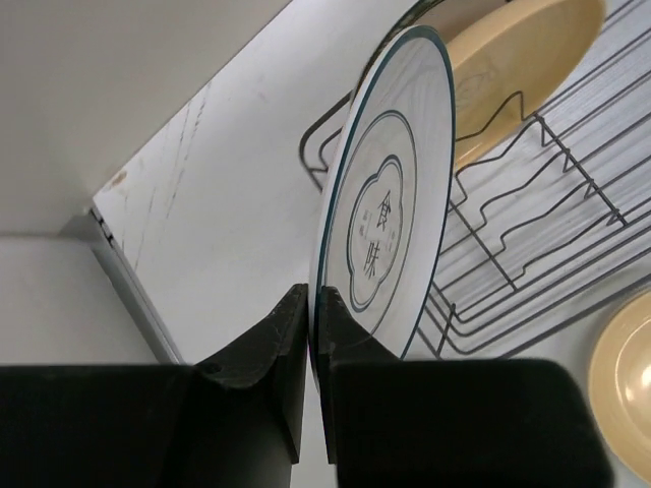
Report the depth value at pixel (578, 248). 38.5 cm
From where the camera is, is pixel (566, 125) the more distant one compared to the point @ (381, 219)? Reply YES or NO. YES
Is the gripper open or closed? Closed on a plate
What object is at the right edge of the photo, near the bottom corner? A yellowish bowl or dish
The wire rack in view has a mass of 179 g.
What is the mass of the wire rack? 179 g
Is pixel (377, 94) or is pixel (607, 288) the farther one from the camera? Pixel (607, 288)
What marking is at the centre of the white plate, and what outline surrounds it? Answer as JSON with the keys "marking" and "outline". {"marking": "two Chinese characters", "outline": "lobed, flower-like border"}
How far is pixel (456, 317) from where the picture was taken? 42.3 cm
